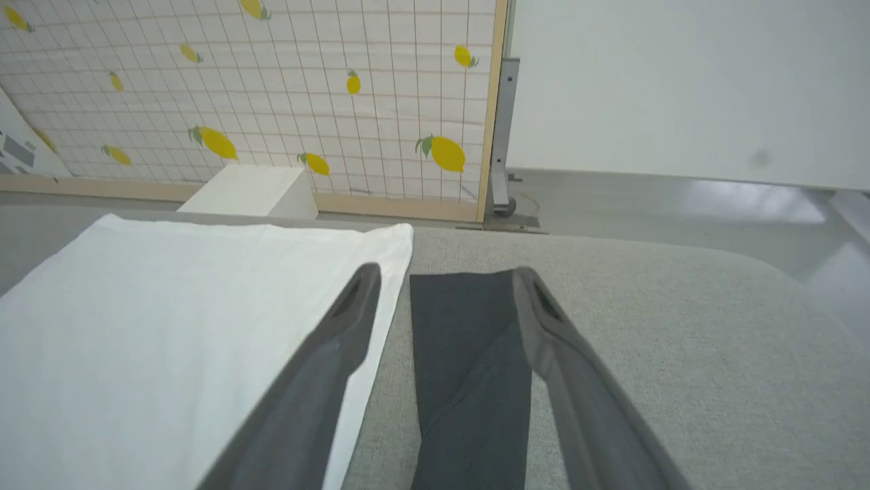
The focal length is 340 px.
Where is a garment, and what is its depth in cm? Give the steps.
Location: (472, 371)
Edges: (415, 381), (530, 380)
Size in pixels = √((530 - 415)² + (381 - 380)²) = 115 px
Real size ≈ 7.6 cm
Distance = focal length · real size / size in pixels = 340 · 7.6 / 115 = 22.5 cm
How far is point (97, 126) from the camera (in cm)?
86.4
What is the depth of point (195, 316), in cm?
26.5
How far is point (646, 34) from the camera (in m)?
0.73
